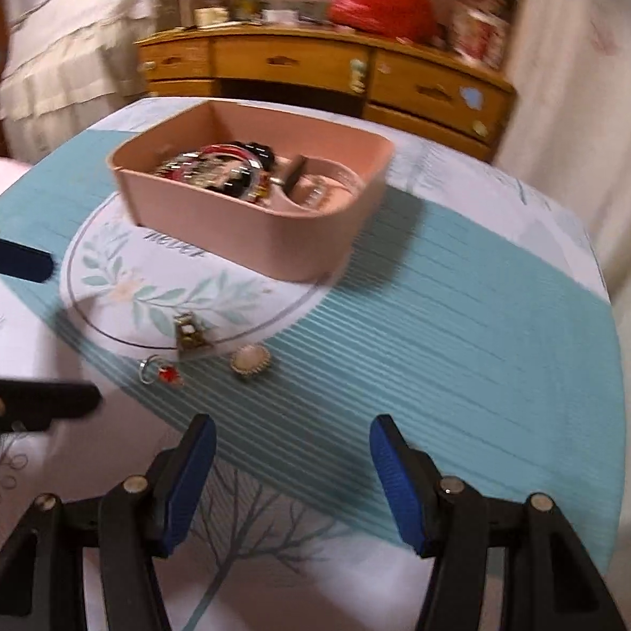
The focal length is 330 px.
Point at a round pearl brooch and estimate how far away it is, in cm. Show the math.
Pixel: (249, 360)
Edge pixels: (231, 370), (269, 351)
Span in the image = sqrt((269 - 231)^2 + (370 - 351)^2) = 42 px
Actual span ≈ 1.9 cm
Depth = focal length * actual span / span in the image = 330 * 1.9 / 42 = 14.9 cm
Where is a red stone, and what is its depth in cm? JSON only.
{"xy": [162, 373], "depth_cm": 14.5}
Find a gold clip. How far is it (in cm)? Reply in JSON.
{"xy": [191, 332], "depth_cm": 15.5}
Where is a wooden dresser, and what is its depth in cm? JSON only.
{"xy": [318, 69], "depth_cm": 64.5}
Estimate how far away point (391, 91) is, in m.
0.62
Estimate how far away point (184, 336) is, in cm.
15.4
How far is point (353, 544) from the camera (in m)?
0.11
